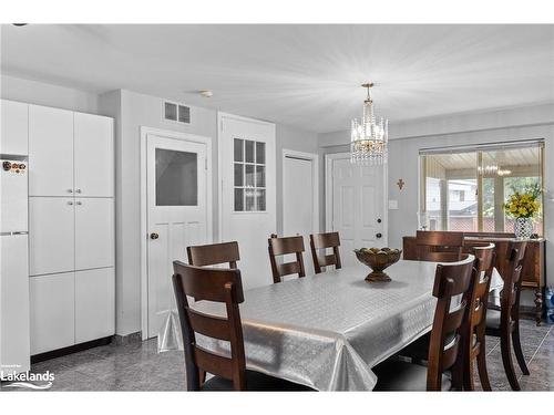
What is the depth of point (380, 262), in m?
2.854
